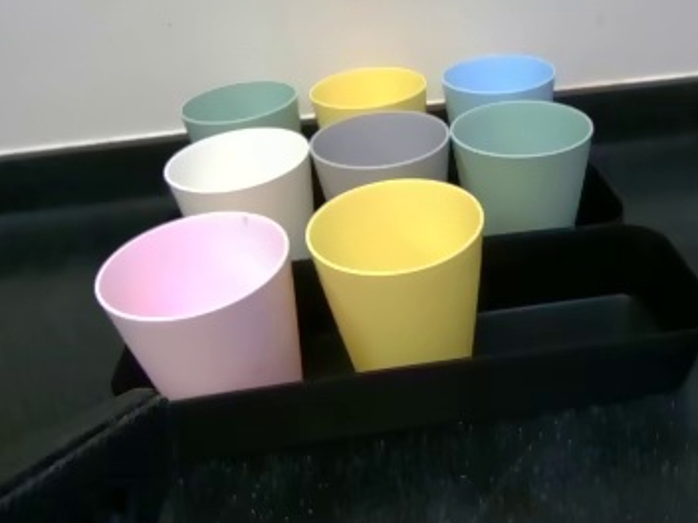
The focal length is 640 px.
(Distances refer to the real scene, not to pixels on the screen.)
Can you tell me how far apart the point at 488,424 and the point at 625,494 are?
0.065 metres

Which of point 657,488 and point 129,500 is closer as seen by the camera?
point 129,500

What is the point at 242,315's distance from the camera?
25.3 centimetres

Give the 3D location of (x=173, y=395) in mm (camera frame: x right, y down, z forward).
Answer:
(-70, 55, 280)

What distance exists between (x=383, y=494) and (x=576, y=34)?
0.370 metres

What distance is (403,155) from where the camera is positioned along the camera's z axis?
1.243 ft

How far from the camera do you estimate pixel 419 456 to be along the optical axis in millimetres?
279

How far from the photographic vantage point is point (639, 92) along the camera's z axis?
47.6 cm

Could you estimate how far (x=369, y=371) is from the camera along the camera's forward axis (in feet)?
0.872

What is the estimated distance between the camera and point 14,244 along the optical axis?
49.9 cm

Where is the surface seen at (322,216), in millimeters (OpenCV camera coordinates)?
(-10, -20, 292)

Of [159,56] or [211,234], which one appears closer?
[211,234]

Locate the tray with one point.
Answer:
[619, 339]

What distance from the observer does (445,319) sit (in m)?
0.268

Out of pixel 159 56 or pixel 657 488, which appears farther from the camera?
pixel 159 56

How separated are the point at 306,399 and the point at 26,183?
14.40 inches

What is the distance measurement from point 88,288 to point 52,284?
2.8cm

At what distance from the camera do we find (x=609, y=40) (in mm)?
466
